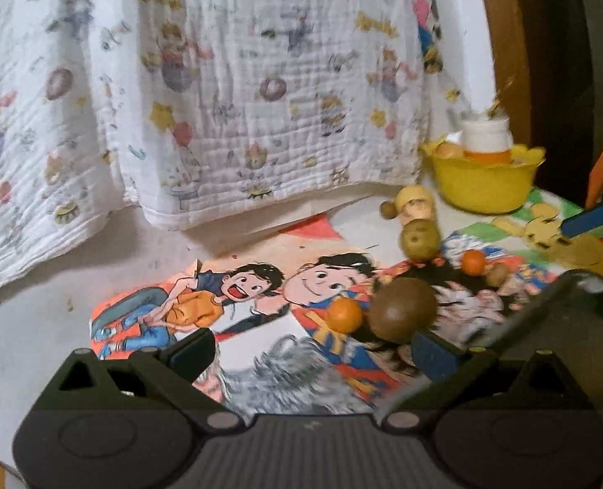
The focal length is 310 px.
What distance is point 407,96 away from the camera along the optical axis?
1.371ft

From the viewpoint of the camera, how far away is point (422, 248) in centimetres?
32.9

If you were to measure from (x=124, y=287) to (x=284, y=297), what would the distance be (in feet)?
0.75

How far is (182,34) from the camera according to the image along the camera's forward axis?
26.4cm

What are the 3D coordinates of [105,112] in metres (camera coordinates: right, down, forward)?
(-0.220, -0.149, 0.268)

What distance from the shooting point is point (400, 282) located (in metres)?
0.26

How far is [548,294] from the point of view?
23.1 cm

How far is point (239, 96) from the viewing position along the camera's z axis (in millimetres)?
331

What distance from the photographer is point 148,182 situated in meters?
0.28

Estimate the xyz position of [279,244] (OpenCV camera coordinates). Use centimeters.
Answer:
(-3.2, -0.1, 44.0)

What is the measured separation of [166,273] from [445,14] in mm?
678

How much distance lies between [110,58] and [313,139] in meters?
0.28

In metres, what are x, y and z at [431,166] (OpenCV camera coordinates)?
(0.242, -0.150, 0.528)

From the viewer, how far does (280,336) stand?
286 mm

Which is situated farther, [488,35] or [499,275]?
[488,35]

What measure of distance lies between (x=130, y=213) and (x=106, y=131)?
11.1 centimetres

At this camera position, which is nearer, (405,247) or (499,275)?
(499,275)

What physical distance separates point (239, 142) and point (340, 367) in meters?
0.27

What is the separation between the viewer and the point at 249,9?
29.1 cm

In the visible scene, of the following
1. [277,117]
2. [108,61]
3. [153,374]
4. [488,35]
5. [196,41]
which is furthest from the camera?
[488,35]

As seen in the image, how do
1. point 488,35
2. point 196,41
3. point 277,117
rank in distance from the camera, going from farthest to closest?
point 488,35 → point 277,117 → point 196,41

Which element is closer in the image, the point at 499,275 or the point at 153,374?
the point at 153,374

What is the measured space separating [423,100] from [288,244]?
32.4 centimetres
